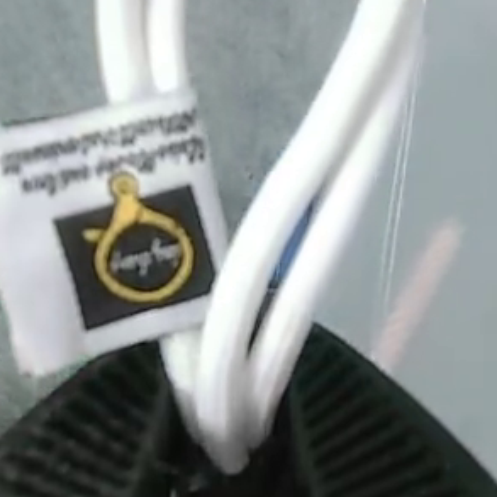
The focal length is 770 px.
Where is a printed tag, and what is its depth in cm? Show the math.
Location: (95, 204)
Edge pixels: (73, 114), (132, 343)
Size in pixels = sqrt((132 - 73)^2 + (343 - 114)^2) = 236 px
True size ≈ 3.1 cm
Depth = focal length * true size / size in pixels = 770 * 3.1 / 236 = 10.1 cm
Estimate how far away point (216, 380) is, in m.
0.104
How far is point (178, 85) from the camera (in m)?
0.104
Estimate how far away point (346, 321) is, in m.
0.307
